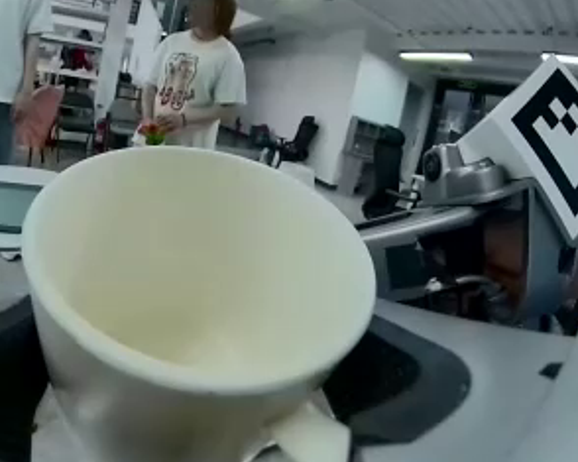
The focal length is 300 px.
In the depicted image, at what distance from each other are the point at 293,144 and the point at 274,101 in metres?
1.083

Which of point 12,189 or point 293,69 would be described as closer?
point 12,189

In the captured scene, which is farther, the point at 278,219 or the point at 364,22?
the point at 364,22

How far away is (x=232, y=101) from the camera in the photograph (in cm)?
121.3

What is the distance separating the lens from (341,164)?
5075mm

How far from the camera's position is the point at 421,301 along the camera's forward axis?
14.2 cm

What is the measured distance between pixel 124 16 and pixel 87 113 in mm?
1453

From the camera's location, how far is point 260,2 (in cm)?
391.1

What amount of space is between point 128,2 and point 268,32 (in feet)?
10.236

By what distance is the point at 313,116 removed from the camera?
16.856 ft

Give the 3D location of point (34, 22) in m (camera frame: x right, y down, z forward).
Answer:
(-1.005, -0.838, 0.706)

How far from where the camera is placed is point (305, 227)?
0.122 meters

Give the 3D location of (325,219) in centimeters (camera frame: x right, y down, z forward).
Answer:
(1.4, -0.4, 12.1)

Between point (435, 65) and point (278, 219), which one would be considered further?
point (435, 65)

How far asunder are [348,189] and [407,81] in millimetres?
2491

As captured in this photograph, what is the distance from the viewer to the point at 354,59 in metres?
4.530

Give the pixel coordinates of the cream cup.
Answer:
[191, 303]

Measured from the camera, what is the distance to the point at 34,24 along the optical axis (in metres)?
0.710
